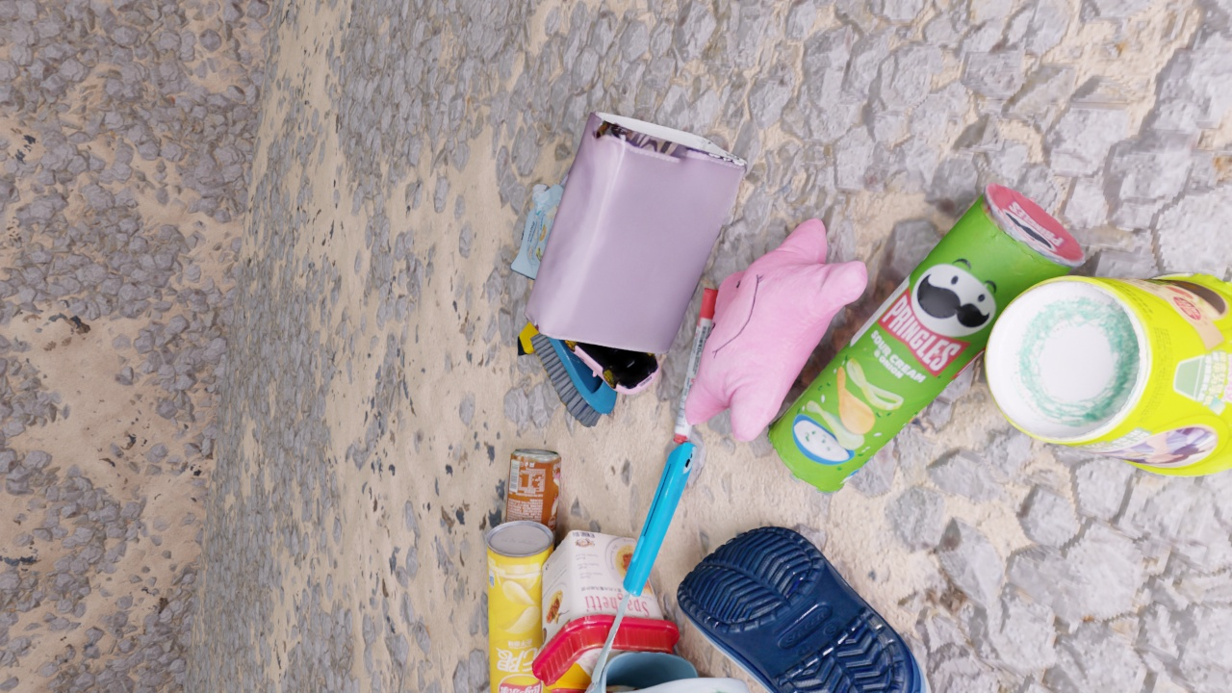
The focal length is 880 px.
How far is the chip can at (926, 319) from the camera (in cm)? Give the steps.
Opposite edges: (1048, 213), (790, 473)
Physical span across the view: about 24.3 cm
Apparent span = sqrt((1048 - 790)^2 + (473 - 213)^2) = 366 px
Distance = focal length * physical span / apparent span = 880 * 24.3 / 366 = 58.4 cm
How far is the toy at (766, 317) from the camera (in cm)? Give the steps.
Opposite edges: (825, 227), (687, 420)
Physical span across the view: about 18.8 cm
Apparent span = sqrt((825 - 687)^2 + (420 - 227)^2) = 237 px
Distance = focal length * physical span / apparent span = 880 * 18.8 / 237 = 69.8 cm
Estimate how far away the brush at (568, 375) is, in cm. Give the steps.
Opposite edges: (532, 337), (610, 413)
Physical span across the view: about 11.5 cm
Apparent span = sqrt((610 - 532)^2 + (413 - 337)^2) = 109 px
Distance = focal length * physical span / apparent span = 880 * 11.5 / 109 = 92.8 cm
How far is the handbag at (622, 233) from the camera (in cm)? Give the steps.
Opposite edges: (668, 127), (596, 345)
Physical span across the view: about 20.8 cm
Apparent span = sqrt((668 - 596)^2 + (345 - 127)^2) = 230 px
Distance = focal length * physical span / apparent span = 880 * 20.8 / 230 = 79.6 cm
